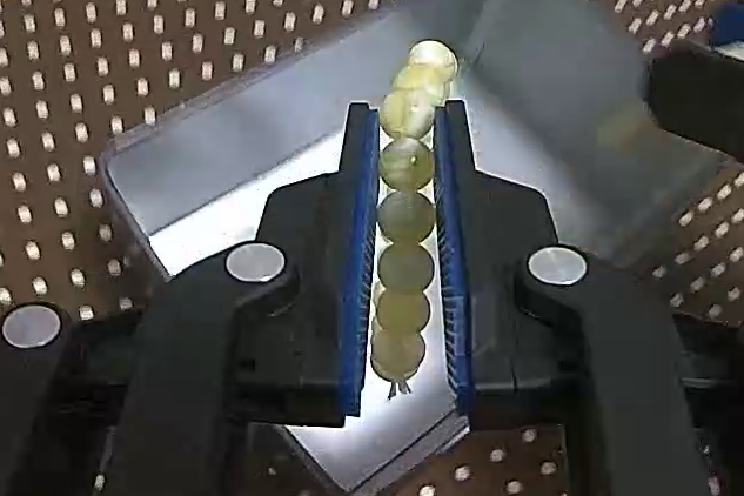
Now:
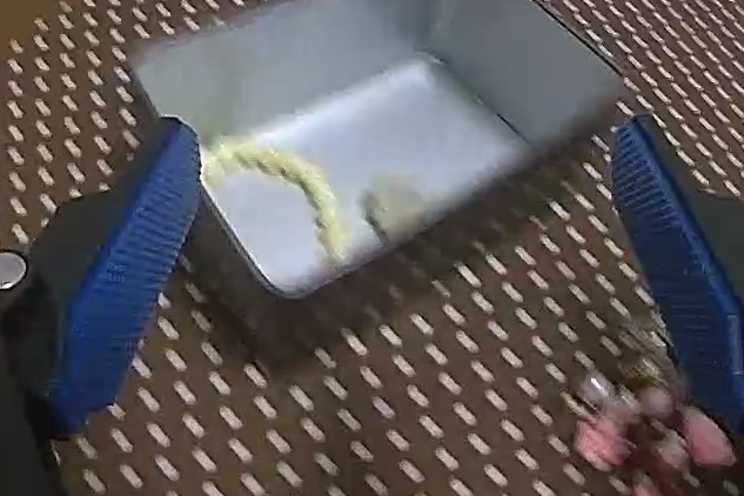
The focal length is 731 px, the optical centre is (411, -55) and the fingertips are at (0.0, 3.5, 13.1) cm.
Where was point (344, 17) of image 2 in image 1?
[377, 44]
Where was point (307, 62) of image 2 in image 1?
[332, 92]
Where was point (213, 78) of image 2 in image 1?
[232, 127]
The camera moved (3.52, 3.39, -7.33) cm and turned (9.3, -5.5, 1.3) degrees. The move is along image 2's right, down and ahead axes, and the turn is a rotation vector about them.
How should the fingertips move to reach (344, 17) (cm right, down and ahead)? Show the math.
In image 1: (377, 44)
Lens distortion: small
With the camera's turn undone = (377, 44) rotated by (-9.3, 5.5, -1.3) degrees = (451, 169)
Parallax in y = 169 − 17 = 152 px
Pixels from centre = 169 − (-55) = 224 px
Depth = (focal length × move down − pixels from centre × move ahead) ÷ parallax = (731 × 3.39 − 224 × (-7.33)) ÷ 152 = (2478.09 − (-1641.92)) ÷ 152 = 4120.01 ÷ 152 = 27.1 cm
Right of the camera = (x − centre x) × depth ÷ focal length = (344 − 411) × 27.1 ÷ 731 = -2.5 cm
Down from the camera = (y − centre y) × depth ÷ focal length = (17 − (-55)) × 27.1 ÷ 731 = 2.7 cm
Offset = (right, down, depth) − fingertips = (-2.5, 2.7, 27.1) − (0.0, 3.5, 13.1) = (-2.5, -0.8, 14.0) cm
Between the fingers? no
